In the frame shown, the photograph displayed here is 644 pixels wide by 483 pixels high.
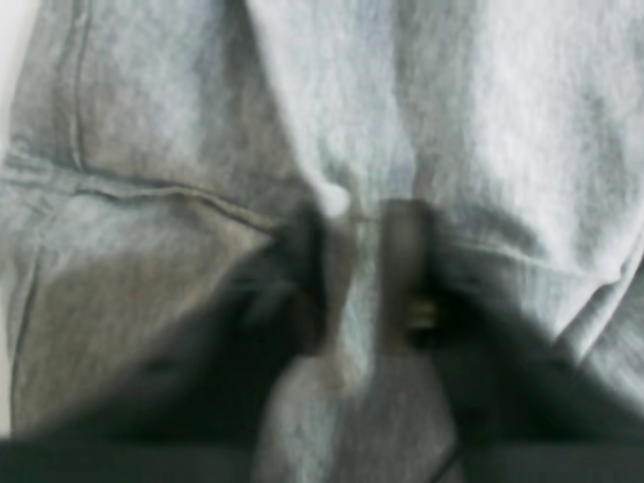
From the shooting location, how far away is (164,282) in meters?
0.112

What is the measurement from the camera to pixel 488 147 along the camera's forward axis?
93 millimetres

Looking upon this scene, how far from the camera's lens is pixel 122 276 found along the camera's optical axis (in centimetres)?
11.3

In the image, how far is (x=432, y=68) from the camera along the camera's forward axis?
0.099 m

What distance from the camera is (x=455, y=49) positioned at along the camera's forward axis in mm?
96

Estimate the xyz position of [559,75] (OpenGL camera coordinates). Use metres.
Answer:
(0.067, 0.047, -0.096)

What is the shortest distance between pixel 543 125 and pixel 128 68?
0.118 meters

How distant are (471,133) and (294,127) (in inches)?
1.93

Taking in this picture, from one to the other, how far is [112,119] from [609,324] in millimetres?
164

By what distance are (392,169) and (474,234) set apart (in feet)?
0.097

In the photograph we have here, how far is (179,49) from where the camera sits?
0.359ft

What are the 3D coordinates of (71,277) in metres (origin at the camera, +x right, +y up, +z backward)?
(-0.072, -0.010, -0.114)

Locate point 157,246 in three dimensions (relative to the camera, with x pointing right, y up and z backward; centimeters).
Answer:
(-4.7, -0.2, -11.2)

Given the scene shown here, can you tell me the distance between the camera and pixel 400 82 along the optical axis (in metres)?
0.103

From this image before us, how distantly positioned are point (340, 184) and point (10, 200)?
98mm

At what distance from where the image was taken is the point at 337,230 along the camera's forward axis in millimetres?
106

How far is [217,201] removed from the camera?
110 millimetres

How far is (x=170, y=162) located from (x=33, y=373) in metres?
0.075
